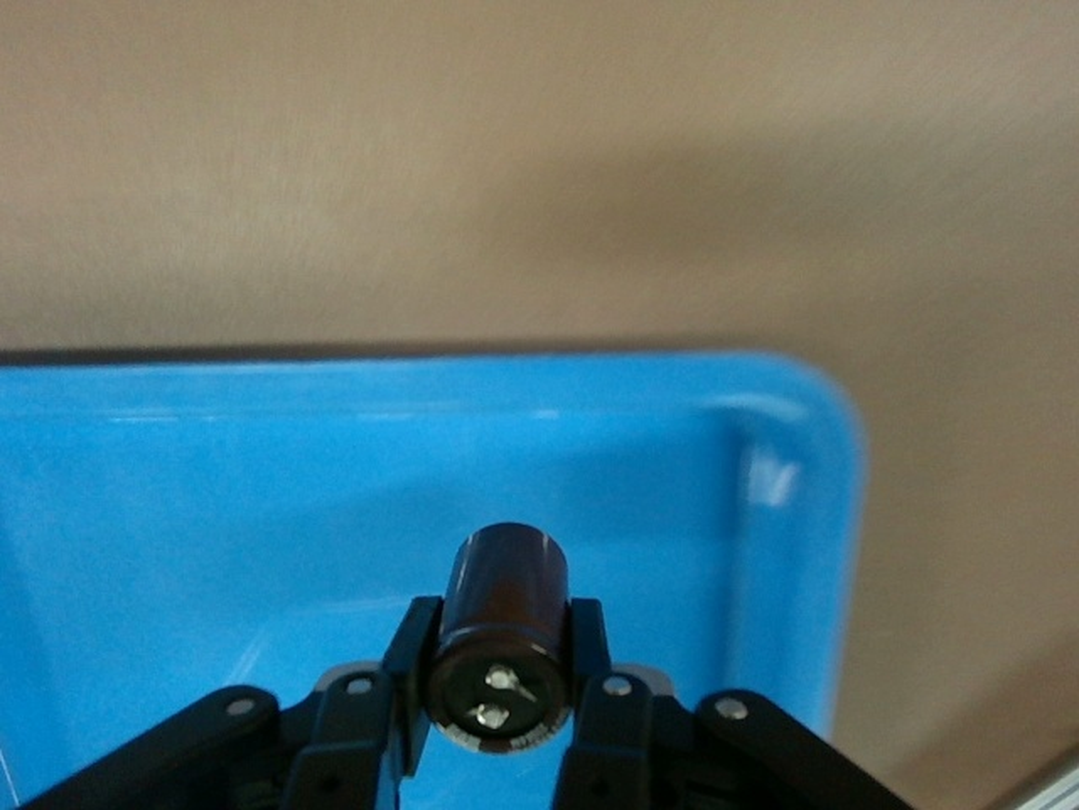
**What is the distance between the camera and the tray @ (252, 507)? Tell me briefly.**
Maybe 0.222m.

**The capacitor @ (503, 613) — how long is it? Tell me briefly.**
About 0.051m.

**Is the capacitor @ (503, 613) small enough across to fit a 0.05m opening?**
Yes

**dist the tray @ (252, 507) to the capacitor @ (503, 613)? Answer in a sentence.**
It's about 0.130m.

